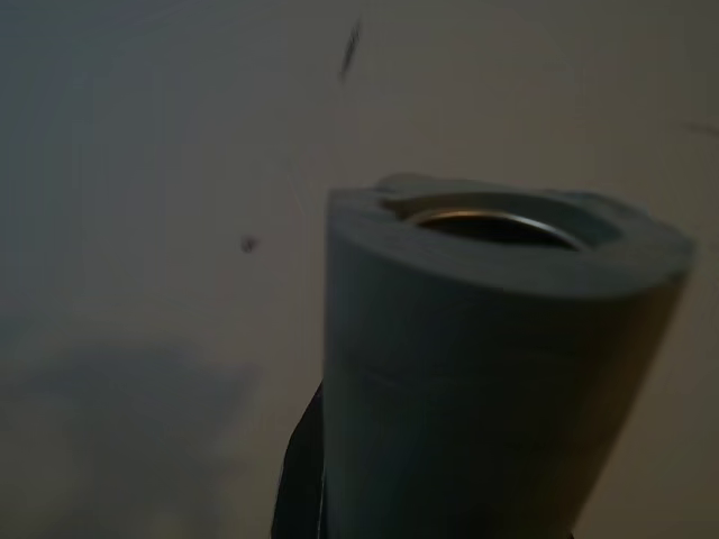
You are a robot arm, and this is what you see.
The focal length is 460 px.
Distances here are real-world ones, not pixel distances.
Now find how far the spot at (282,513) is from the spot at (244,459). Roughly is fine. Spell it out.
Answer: Twenty-six centimetres.
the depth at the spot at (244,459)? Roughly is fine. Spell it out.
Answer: Thirty centimetres.
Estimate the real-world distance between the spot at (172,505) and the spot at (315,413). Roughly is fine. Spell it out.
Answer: Thirty-three centimetres.
